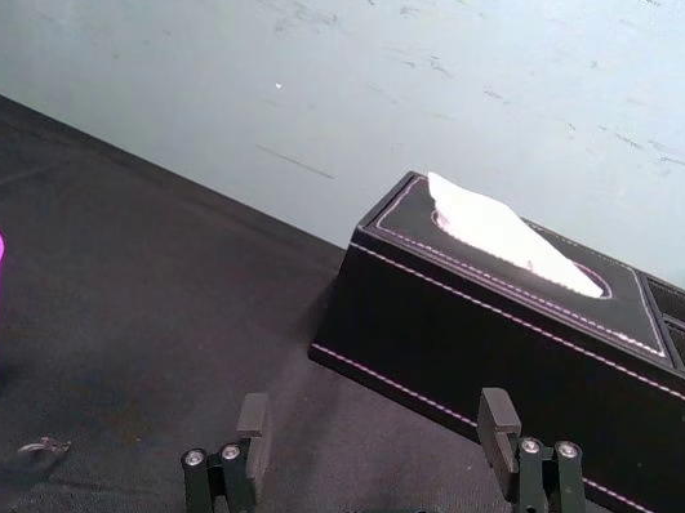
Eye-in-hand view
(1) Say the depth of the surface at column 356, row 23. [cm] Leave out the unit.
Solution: 61.3
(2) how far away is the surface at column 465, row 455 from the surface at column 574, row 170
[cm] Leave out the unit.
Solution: 42.6
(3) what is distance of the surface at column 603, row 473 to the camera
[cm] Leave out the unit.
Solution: 27.0
